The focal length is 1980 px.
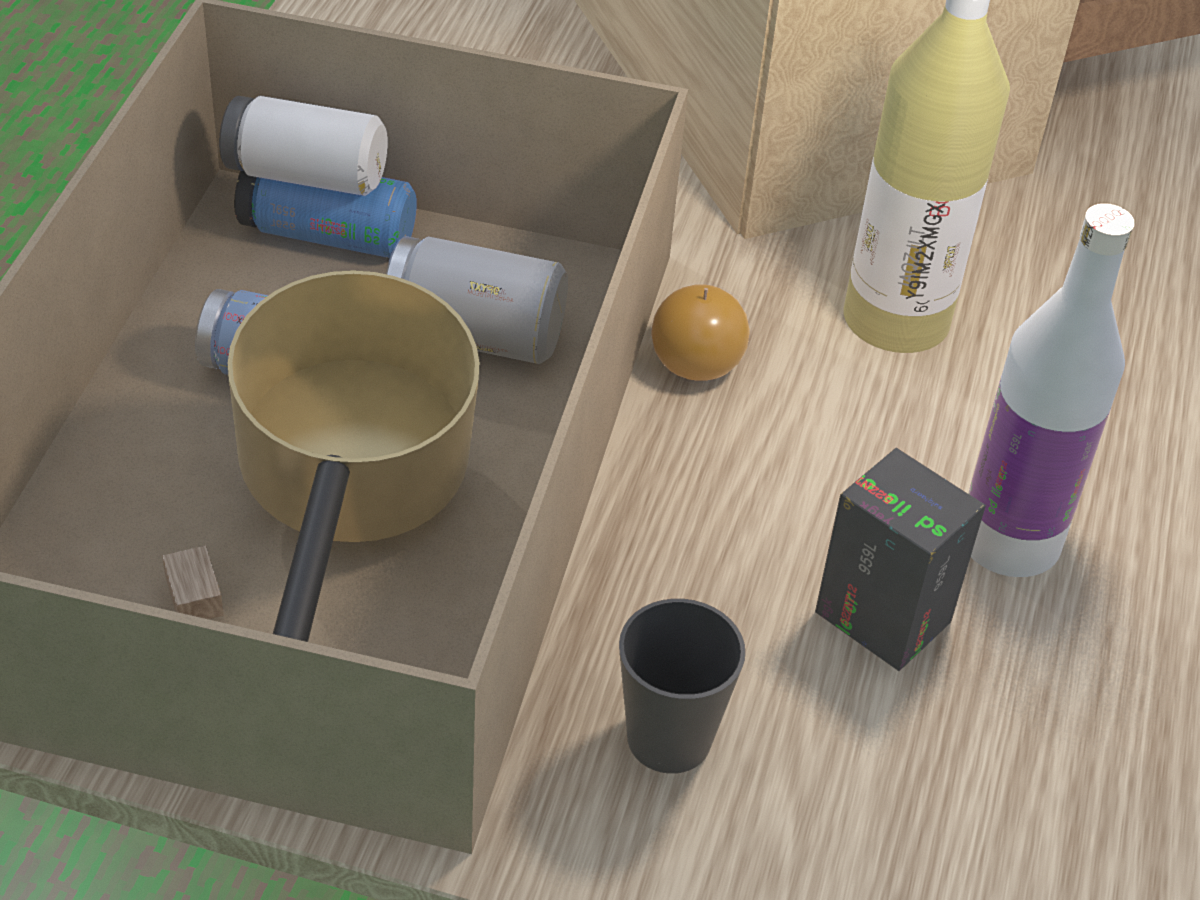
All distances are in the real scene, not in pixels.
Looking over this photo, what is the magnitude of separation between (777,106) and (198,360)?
0.498m

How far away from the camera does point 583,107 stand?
5.109 feet

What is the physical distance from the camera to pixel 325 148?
1.534 metres

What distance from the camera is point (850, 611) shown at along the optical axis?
1.363 metres

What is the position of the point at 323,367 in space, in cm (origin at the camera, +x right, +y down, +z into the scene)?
(-20.4, -6.1, 146.0)

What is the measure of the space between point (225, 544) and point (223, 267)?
0.981ft

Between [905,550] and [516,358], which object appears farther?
[516,358]

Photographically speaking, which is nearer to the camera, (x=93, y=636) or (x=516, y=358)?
(x=93, y=636)

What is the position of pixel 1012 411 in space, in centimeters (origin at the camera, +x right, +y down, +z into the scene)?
(27.8, -2.6, 133.2)

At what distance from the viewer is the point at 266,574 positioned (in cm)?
138.4

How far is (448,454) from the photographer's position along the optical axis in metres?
1.346

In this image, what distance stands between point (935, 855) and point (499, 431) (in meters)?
0.461

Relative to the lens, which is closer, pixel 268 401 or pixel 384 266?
pixel 268 401

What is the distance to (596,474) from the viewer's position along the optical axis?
146.6cm

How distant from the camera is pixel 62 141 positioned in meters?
3.146

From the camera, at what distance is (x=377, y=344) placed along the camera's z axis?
1453 mm

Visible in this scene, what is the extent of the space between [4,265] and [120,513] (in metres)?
1.643
